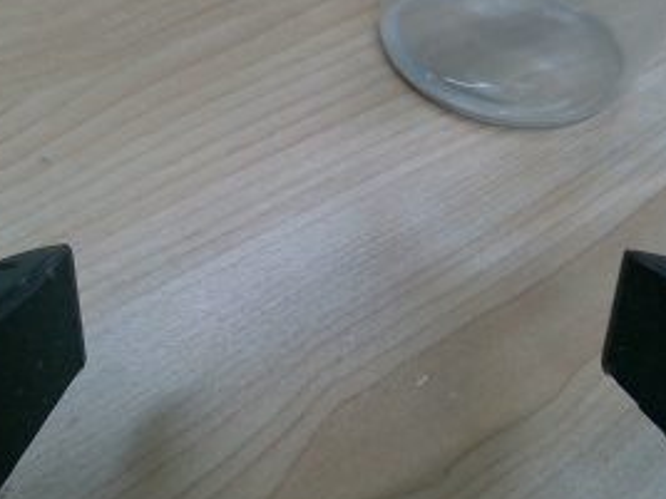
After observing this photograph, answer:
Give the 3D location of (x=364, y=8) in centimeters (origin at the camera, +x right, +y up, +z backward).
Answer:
(1.0, 7.9, -17.4)

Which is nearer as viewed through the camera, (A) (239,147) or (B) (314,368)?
(B) (314,368)

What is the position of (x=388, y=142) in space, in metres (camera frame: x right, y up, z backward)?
(0.015, 0.029, -0.148)

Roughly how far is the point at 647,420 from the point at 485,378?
0.107 ft

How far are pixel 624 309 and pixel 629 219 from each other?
6.0 cm

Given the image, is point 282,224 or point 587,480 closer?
point 587,480

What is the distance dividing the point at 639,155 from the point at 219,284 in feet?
0.383

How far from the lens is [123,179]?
0.136 m

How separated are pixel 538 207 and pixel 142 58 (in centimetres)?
12.1

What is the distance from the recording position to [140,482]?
0.102 meters

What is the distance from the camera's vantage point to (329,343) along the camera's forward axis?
0.118 metres

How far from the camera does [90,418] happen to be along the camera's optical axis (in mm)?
107

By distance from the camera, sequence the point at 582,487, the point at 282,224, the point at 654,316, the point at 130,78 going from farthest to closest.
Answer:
the point at 130,78
the point at 282,224
the point at 582,487
the point at 654,316

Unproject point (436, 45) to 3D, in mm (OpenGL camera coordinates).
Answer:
(31, 61, -162)

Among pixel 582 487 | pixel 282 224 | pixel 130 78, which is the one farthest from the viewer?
pixel 130 78

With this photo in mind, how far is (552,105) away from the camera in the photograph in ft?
0.515

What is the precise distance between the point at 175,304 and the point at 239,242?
0.021 m

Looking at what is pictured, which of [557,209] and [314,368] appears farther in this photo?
[557,209]

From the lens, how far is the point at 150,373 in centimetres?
11.2

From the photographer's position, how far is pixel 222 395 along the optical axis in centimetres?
11.1

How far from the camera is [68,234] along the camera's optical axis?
0.127 m

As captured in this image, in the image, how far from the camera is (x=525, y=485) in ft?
0.353

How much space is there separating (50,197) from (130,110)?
1.33 inches
